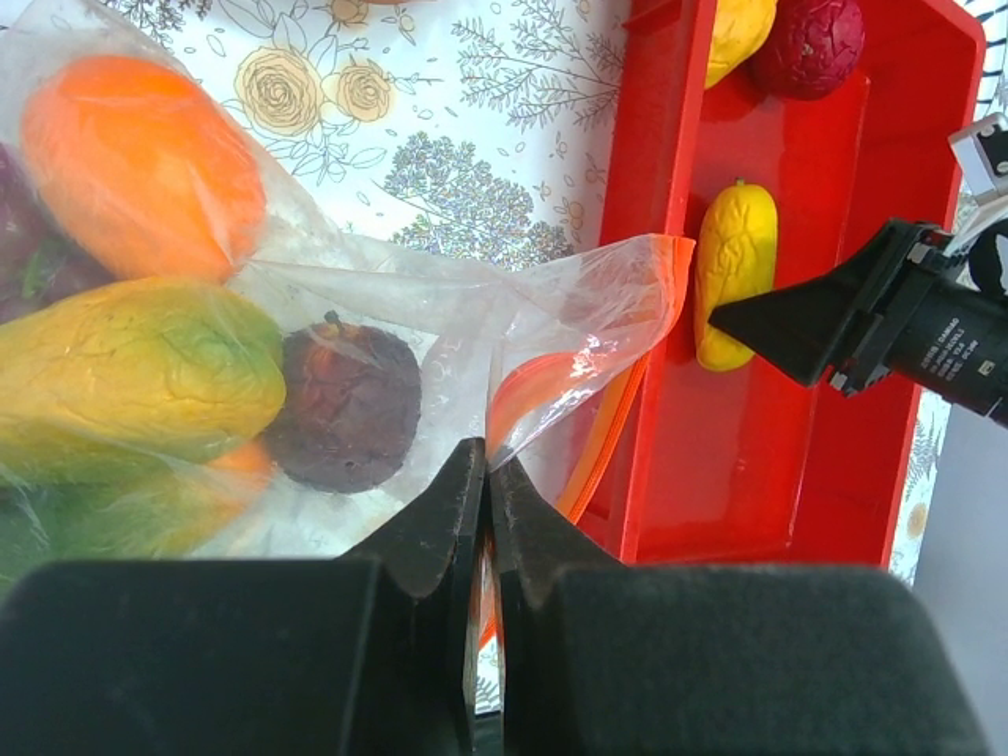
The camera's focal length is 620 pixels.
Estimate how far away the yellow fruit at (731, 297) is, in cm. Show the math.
Physical size ≈ 12.1 cm
Opposite edges: (723, 370), (745, 185)
Size in pixels = √((745 − 723)² + (370 − 185)²) = 186 px
Depth = focal length × physical size ÷ size in pixels = 620 × 12.1 ÷ 186 = 40.3 cm
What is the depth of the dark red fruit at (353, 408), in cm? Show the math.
Physical size ≈ 5.1 cm
Opposite edges: (288, 394), (416, 422)
Size in pixels = √((416 − 288)² + (422 − 394)²) = 131 px
Depth = focal length × physical size ÷ size in pixels = 620 × 5.1 ÷ 131 = 24.1 cm
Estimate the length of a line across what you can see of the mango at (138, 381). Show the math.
Physical size ≈ 6.5 cm
Opposite edges: (132, 281), (145, 472)
Size in pixels = √((145 − 132)² + (472 − 281)²) = 191 px
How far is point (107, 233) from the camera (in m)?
0.204
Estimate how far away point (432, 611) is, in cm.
4.1
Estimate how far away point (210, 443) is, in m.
0.208
